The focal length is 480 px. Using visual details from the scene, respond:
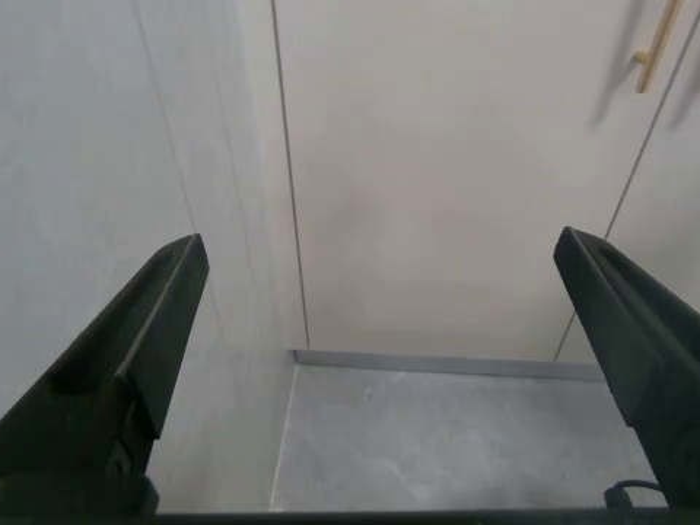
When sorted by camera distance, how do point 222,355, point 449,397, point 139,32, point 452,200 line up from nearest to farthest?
point 139,32
point 222,355
point 452,200
point 449,397

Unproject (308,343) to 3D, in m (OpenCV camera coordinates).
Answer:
(-0.067, 0.130, 0.761)

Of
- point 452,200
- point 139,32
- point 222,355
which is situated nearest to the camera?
point 139,32

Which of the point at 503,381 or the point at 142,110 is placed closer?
the point at 142,110

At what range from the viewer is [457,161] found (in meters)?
0.54

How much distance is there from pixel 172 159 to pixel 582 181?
18.18 inches

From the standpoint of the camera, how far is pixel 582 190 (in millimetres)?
559

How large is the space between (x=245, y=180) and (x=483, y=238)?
1.022ft

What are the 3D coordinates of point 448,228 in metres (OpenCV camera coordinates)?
(0.124, -0.043, 0.600)

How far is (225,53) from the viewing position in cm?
38.2

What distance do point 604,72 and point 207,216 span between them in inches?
16.04

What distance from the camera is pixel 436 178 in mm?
551

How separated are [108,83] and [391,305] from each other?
53.1 centimetres

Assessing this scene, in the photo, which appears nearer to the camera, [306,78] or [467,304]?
[306,78]

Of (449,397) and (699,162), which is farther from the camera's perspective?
(449,397)

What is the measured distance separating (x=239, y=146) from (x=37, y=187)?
27.4cm

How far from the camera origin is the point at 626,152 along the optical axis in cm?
52.6

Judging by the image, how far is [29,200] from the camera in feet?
0.56

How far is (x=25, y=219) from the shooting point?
0.17m

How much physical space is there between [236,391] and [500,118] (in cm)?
39.8

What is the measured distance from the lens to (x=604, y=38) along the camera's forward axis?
0.45 meters

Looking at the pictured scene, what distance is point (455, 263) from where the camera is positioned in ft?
2.10

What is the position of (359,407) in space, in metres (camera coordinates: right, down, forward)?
(0.017, 0.250, 0.815)
